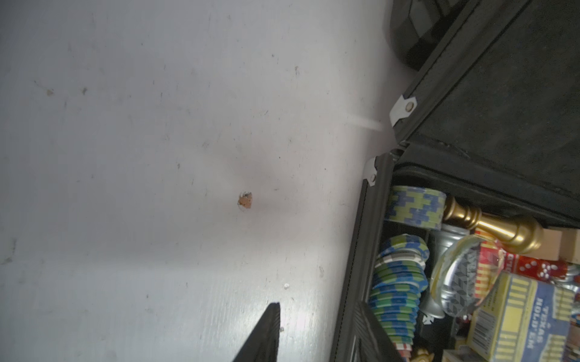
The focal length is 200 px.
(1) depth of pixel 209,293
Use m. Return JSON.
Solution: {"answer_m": 0.139}
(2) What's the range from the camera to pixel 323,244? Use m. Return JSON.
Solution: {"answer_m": 0.160}
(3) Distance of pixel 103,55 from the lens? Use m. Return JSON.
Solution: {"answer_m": 0.119}
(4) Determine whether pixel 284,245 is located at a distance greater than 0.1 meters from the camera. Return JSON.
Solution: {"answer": true}
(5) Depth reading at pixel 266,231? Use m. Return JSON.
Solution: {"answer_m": 0.148}
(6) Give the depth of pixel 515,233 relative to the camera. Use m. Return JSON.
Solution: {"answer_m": 0.153}
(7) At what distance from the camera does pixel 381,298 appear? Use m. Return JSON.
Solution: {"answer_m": 0.135}
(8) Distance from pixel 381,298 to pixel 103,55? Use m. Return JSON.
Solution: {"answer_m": 0.222}
